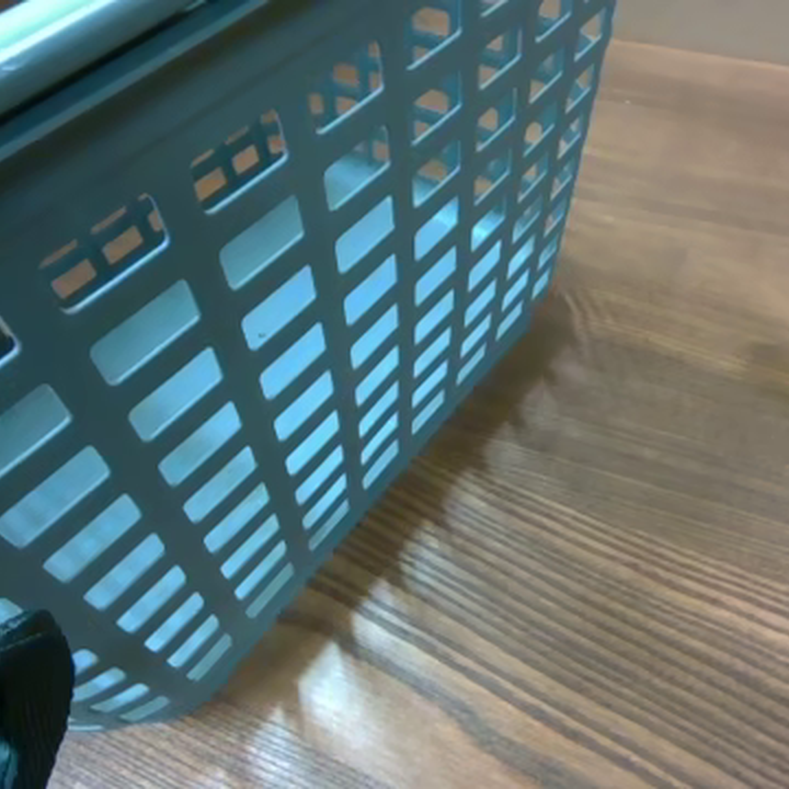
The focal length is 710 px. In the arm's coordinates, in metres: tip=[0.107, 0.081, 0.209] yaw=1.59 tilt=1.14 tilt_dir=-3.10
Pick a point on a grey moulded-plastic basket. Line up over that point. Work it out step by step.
Grey moulded-plastic basket: at (286, 329)
Where the gripper would land: below the picture
Error right in the picture ≈ -0.045 m
Error up in the picture ≈ 0.104 m
Picture right, in the arm's axes = (cos(yaw), sin(yaw)) = (cos(1.59), sin(1.59)) = (-0.019, 1.000)
Picture up, in the arm's axes = (-sin(yaw), cos(yaw)) = (-1.000, -0.019)
Move = error right · picture right + error up · picture up = -0.045 · (-0.019, 1.000) + 0.104 · (-1.000, -0.019) = (-0.103, -0.047) m
New position = tip + move = (0.107, 0.081) + (-0.103, -0.047) = (0.004, 0.034) m
Length of the move = √((-0.103)² + (-0.047)²) = 0.113 m
Lined up before moving (within 0.02 m)? 0.113 ≥ 0.02, so no
